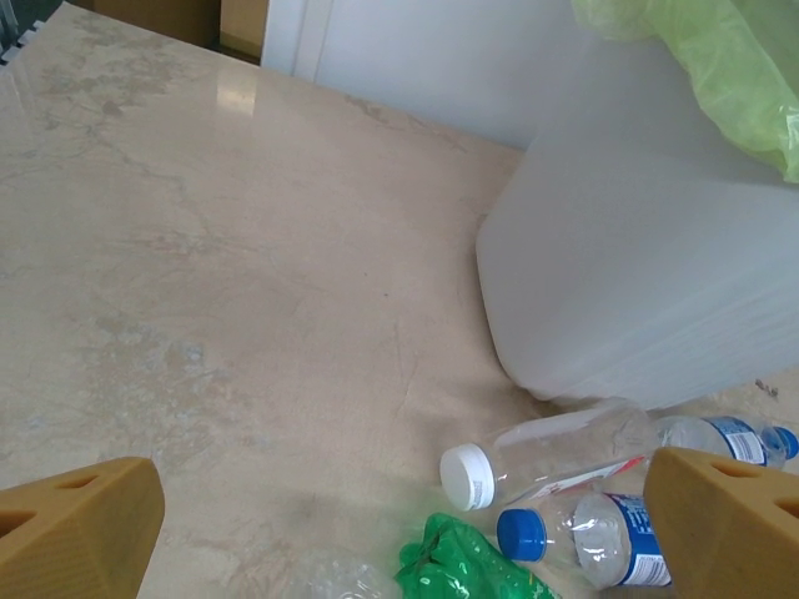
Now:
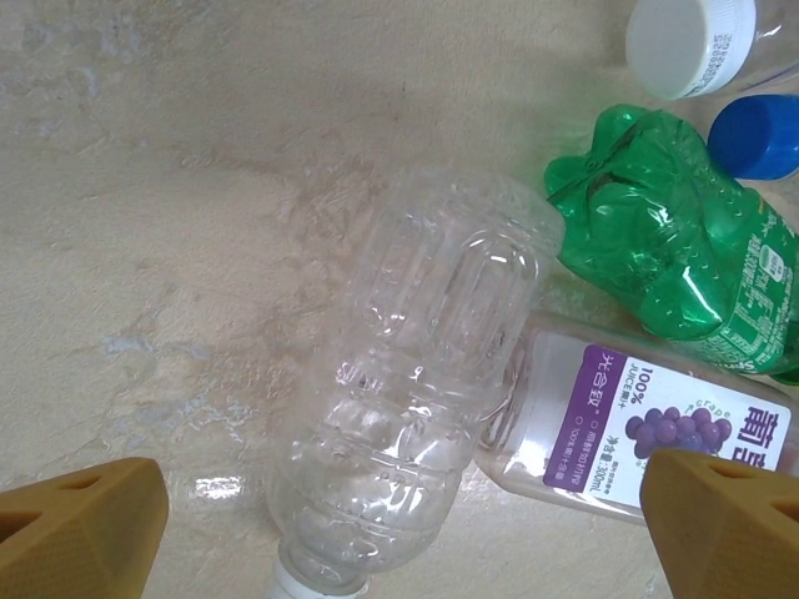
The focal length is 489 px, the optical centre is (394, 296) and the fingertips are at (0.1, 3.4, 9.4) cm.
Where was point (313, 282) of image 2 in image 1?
out of view
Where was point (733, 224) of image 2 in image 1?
[514, 591]
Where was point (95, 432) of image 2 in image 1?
out of view
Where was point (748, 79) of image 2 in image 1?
[504, 500]
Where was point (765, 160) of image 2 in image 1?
[522, 549]
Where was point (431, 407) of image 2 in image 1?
out of view
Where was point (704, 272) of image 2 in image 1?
out of view
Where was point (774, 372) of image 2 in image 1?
out of view
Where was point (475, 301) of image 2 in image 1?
out of view
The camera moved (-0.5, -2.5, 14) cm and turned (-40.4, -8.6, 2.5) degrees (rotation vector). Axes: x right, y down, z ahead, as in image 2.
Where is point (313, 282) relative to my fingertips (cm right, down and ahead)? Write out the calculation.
Same point in image 1: out of view, so can't triangulate
Estimated depth: about 18.8 cm
Right of the camera = (x - centre x) * depth / focal length = (313 - 394) * 18.8 / 489 = -3.1 cm
Down from the camera = (y - centre y) * depth / focal length = (282 - 296) * 18.8 / 489 = -0.5 cm
From the fingertips = (right, down, depth) - fingertips = (-3.1, -0.5, 18.8) - (0.1, 3.4, 9.4) = (-3.2, -3.9, 9.4) cm
Is that point where the fingertips would close? no
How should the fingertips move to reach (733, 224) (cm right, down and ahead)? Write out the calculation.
Same point in image 1: (514, 591)
Lens distortion: small
With the camera's turn undone = (514, 591) rotated by (40.4, 8.6, -2.5) degrees = (580, 213)
Disparity in x = 580 - 733 = -153 px
Pixels from centre = 580 - 394 = 186 px
Depth = (focal length * move right - pixels from centre * move ahead) / disparity = (489 * (-0.5) - 186 * 14) / (-153) = (-244.5 - 2604) / (-153) = -2848.5 / (-153) = 18.6 cm
Right of the camera: about 13.1 cm
Down from the camera: about -2.8 cm
From the fingertips = (right, down, depth) - fingertips = (13.1, -2.8, 18.6) - (0.1, 3.4, 9.4) = (13.0, -6.2, 9.2) cm
Is that point where the fingertips would close? no
